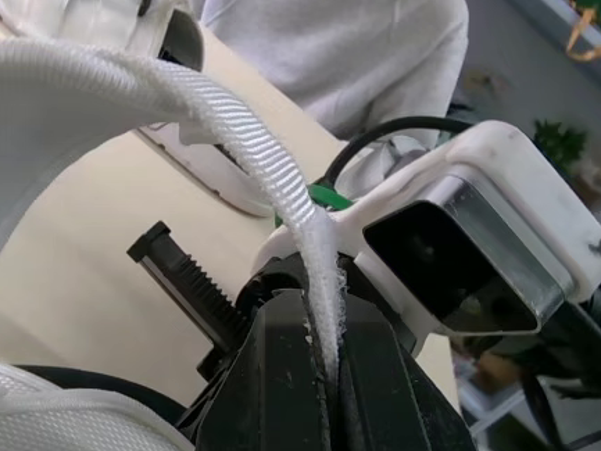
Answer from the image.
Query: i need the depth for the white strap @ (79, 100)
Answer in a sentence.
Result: As far as I can tell, the white strap @ (79, 100) is 71 mm from the camera.
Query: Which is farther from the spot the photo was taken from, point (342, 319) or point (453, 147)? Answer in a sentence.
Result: From the camera's viewpoint, the farther of point (342, 319) and point (453, 147) is point (453, 147).
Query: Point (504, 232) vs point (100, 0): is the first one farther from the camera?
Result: nope
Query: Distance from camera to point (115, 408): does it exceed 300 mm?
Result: nope
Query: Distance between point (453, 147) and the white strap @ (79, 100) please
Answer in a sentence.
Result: The real-world distance between point (453, 147) and the white strap @ (79, 100) is approximately 92 mm.
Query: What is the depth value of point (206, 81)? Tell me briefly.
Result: Point (206, 81) is at a depth of 69 mm.
